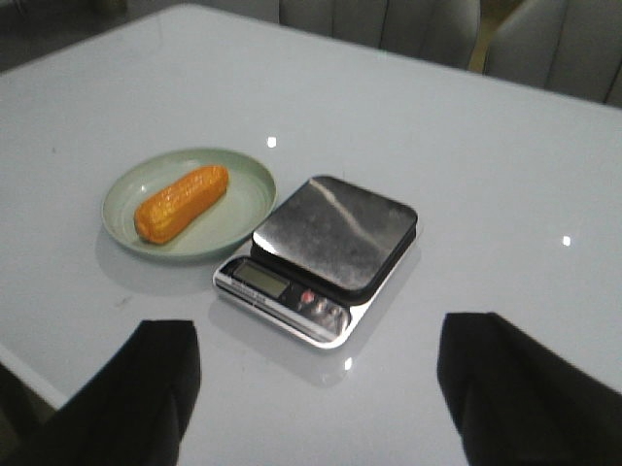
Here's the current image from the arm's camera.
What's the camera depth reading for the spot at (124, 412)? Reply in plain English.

The spot at (124, 412) appears at a camera distance of 8.1 centimetres.

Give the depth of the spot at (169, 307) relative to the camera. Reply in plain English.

The spot at (169, 307) sits 46.2 centimetres from the camera.

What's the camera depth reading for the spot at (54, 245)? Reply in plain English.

The camera is separated from the spot at (54, 245) by 52.7 centimetres.

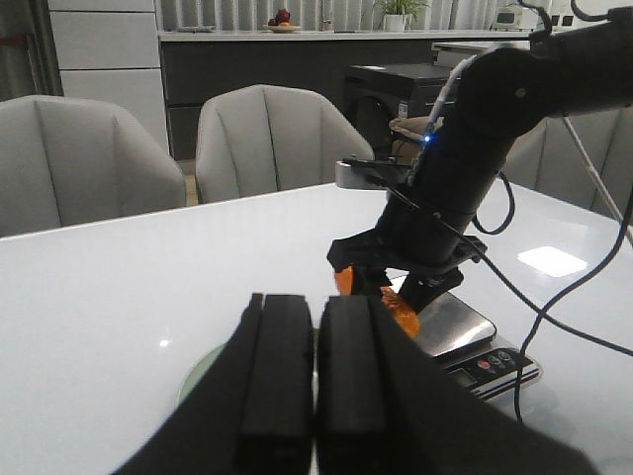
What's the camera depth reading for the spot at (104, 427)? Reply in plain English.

The spot at (104, 427) appears at a camera distance of 43.6 centimetres.

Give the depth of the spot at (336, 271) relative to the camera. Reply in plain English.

The spot at (336, 271) sits 38.5 centimetres from the camera.

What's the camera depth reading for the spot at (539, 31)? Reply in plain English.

The camera is separated from the spot at (539, 31) by 32.9 centimetres.

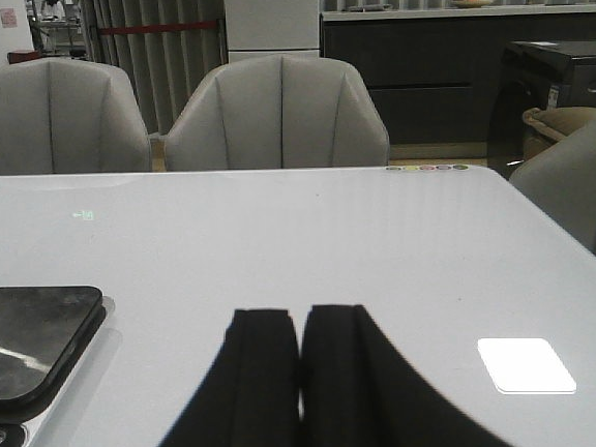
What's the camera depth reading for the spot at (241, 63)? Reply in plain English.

The spot at (241, 63) appears at a camera distance of 114.3 centimetres.

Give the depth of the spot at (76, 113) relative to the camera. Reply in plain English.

The spot at (76, 113) sits 112.2 centimetres from the camera.

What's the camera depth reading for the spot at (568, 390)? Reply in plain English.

The camera is separated from the spot at (568, 390) by 37.9 centimetres.

